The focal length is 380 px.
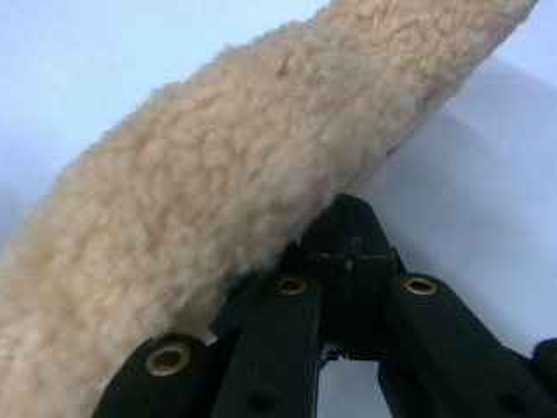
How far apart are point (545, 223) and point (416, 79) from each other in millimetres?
128

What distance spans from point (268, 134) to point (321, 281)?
0.03 meters

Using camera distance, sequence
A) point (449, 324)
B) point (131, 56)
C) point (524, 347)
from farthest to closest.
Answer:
point (131, 56) → point (524, 347) → point (449, 324)

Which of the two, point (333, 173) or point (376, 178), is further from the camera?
point (376, 178)

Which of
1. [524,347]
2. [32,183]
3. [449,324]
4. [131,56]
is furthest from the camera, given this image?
[131,56]

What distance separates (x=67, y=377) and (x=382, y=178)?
0.503 ft

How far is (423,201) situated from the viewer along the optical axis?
7.03 inches

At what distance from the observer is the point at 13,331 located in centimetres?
7.6

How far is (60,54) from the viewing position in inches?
10.16

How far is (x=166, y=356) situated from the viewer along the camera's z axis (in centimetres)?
6.2

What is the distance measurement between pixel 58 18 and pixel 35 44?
26 millimetres

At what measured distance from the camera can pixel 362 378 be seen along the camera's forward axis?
0.480ft

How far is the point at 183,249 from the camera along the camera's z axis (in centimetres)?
7.3

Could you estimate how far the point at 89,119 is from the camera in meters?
0.23

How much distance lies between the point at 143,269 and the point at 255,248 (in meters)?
0.02

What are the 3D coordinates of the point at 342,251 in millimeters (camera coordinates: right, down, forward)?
(14, 9, 80)

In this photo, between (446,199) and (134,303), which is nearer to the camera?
(134,303)

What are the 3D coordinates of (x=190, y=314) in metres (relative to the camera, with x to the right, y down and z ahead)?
(-0.017, 0.020, 0.074)

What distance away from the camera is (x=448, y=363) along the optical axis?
53mm

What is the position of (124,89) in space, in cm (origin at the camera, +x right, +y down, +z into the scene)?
(-9.4, -7.3, 23.6)

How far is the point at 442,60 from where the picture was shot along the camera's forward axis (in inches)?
3.27

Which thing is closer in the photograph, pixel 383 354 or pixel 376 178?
pixel 383 354

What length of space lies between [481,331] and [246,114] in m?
0.06
